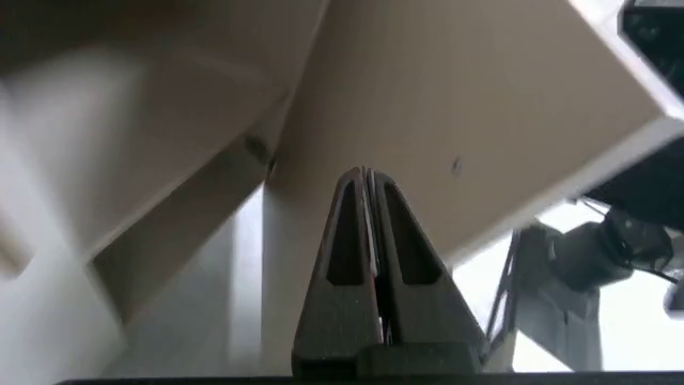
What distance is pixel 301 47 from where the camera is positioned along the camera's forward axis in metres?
0.522

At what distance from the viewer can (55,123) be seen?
37.4 cm

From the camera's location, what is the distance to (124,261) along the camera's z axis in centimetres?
57.1

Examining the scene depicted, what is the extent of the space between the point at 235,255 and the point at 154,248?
22.0cm

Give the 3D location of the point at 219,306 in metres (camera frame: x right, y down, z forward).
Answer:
(-0.254, 0.227, 0.728)

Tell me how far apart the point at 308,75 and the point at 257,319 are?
513mm

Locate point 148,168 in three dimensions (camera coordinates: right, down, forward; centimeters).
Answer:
(-21.4, -3.2, 38.6)

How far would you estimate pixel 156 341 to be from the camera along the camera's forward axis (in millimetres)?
648

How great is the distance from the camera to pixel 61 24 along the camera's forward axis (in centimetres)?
46.7

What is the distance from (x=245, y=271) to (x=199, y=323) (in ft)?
0.477

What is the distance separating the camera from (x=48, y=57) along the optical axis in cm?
42.6

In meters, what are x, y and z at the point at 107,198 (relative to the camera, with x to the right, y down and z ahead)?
(-0.237, 0.001, 0.351)

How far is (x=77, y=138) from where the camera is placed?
37.5 cm

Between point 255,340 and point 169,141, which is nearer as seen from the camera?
point 169,141

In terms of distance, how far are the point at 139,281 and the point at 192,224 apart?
0.135 m

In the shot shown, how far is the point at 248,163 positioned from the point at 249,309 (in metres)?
0.316

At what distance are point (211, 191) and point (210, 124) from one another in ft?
0.919

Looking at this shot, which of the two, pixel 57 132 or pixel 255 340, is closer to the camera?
pixel 57 132

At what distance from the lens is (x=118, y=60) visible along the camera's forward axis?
18.26 inches

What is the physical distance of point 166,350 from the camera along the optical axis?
0.647 metres
